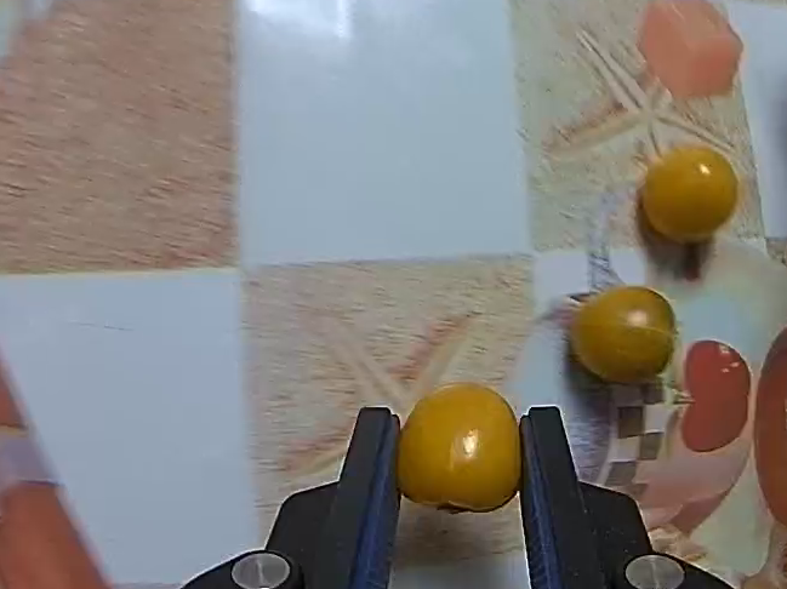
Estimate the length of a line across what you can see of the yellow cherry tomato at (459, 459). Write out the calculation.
Actual size ≈ 2.1 cm
Edges: (459, 383), (459, 512)
Size in the image = 512 - 383 = 129 px
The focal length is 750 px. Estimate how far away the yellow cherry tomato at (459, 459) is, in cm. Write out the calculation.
Distance from the camera = focal length * actual size / size in the image = 750 * 2.1 / 129 = 12.2 cm
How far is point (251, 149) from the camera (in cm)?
15.7
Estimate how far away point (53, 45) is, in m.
0.150
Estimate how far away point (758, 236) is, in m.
0.182
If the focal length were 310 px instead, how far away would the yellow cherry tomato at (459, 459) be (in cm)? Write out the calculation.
Distance from the camera = focal length * actual size / size in the image = 310 * 2.1 / 129 = 5.0 cm
